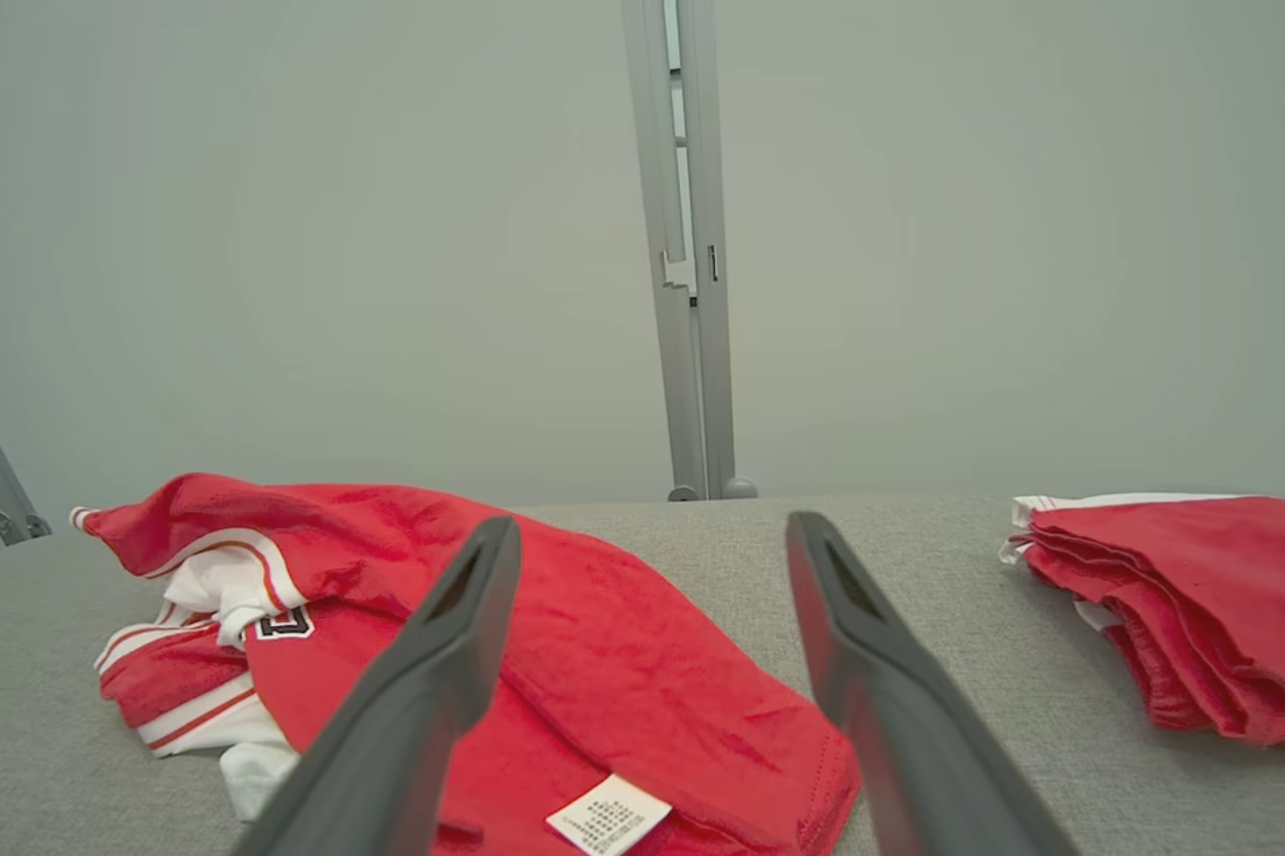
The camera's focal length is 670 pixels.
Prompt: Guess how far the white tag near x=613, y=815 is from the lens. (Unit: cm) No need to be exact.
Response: 22 centimeters

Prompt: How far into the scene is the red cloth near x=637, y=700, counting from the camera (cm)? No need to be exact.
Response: 25 centimeters

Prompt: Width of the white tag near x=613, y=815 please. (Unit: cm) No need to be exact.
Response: 3 centimeters

